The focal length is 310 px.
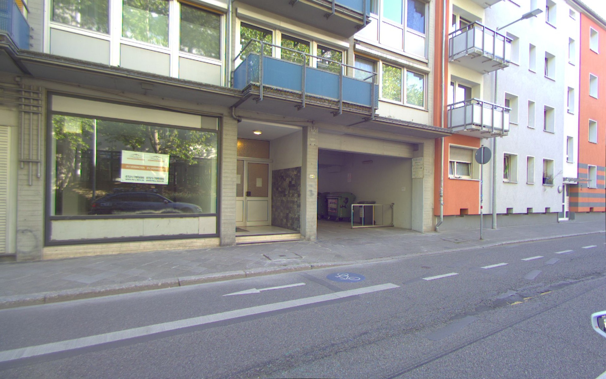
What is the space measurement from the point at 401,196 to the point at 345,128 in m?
4.63

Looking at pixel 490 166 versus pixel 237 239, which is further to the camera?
pixel 490 166

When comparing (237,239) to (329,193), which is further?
(329,193)

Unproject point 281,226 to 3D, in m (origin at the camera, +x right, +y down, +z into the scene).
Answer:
(-0.83, 1.12, 10.59)

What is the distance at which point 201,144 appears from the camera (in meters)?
9.59

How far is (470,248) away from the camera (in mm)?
9153

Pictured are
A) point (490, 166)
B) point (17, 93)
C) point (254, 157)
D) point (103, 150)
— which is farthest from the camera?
point (103, 150)

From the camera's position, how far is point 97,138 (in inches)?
488

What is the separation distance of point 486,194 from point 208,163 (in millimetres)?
12180

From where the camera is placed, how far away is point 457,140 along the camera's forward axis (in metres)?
13.0

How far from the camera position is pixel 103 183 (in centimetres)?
1863

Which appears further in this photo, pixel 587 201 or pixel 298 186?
pixel 587 201

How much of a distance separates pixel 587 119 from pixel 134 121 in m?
25.8

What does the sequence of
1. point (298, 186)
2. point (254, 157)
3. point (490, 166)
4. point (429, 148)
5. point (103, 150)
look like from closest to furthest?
point (298, 186)
point (254, 157)
point (429, 148)
point (490, 166)
point (103, 150)

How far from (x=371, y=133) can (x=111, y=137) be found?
32.1 feet

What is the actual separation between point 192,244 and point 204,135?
9.89 ft

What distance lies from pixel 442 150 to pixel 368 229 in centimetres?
441

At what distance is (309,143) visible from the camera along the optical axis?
373 inches

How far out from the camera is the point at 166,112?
24.7ft

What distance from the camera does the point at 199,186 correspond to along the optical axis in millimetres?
9729

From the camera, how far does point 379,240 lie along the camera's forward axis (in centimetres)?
966

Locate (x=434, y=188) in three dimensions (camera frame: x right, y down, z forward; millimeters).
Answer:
(5122, -143, 12311)

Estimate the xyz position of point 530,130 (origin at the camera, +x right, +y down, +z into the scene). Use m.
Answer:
(11.59, -3.04, 16.00)
